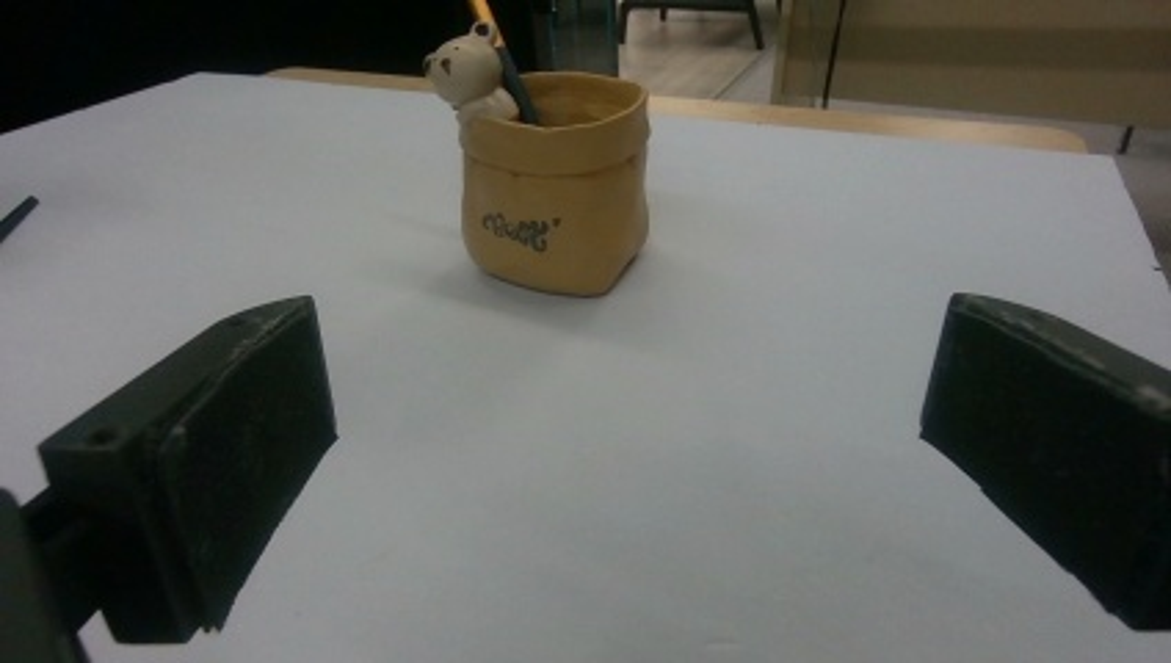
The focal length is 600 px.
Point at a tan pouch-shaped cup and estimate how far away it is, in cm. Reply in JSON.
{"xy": [556, 189], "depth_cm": 23.3}
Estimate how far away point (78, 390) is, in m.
0.241
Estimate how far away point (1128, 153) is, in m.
1.847
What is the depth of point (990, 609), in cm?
14.5
